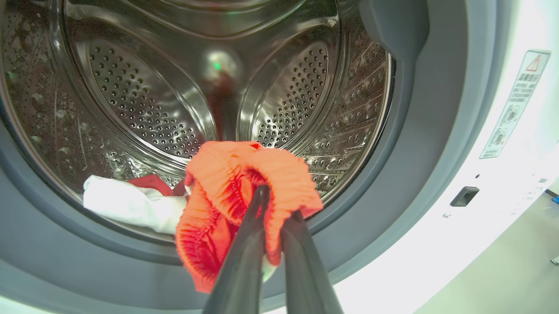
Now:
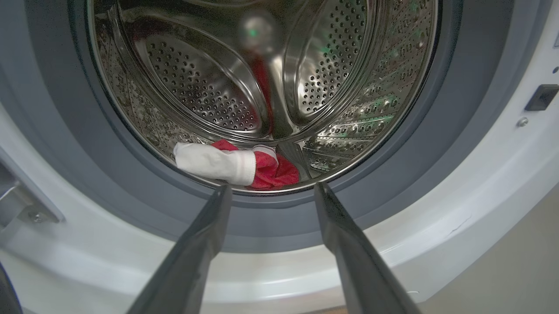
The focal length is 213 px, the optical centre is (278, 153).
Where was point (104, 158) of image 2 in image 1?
out of view
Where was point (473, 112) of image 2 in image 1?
[408, 202]
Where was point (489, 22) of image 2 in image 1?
[432, 127]
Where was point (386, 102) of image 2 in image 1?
[332, 159]
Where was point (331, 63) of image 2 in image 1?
[288, 111]
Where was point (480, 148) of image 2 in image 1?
[410, 232]
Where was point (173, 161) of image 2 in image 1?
[77, 196]
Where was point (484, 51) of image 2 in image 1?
[424, 149]
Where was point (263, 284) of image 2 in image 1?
out of view
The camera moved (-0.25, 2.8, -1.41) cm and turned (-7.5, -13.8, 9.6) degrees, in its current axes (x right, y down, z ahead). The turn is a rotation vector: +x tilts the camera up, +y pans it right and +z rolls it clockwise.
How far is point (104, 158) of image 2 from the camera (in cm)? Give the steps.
Match in image 1: out of view, so can't triangulate
Estimated depth ≈ 14.1 cm
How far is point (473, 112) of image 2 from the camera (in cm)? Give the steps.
Match in image 1: (408, 202)
Lens distortion: too large to triangulate
Estimated depth ≈ 15.2 cm
